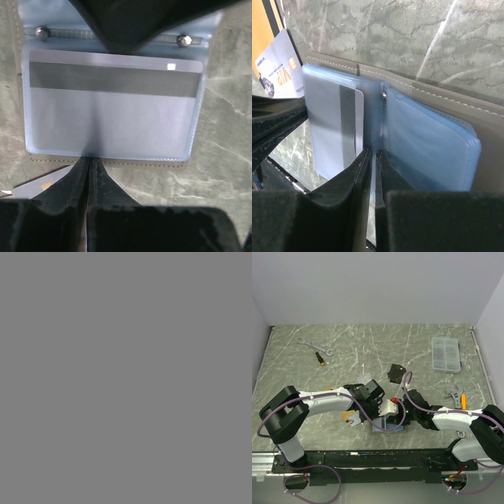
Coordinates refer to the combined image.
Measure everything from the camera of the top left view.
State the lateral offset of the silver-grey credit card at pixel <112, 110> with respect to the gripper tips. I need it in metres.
0.013 m right
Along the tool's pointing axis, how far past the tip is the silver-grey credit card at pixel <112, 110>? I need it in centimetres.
~1.0 cm
